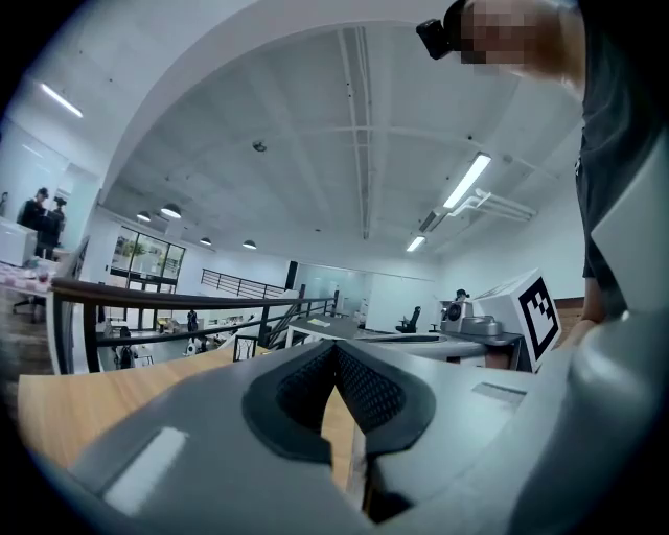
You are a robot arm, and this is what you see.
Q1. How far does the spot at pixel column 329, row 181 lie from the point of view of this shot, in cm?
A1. 335.2 cm

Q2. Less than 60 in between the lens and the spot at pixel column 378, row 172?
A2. no

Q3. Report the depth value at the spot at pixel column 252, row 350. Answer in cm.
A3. 70.4 cm

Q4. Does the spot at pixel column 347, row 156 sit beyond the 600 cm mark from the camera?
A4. no

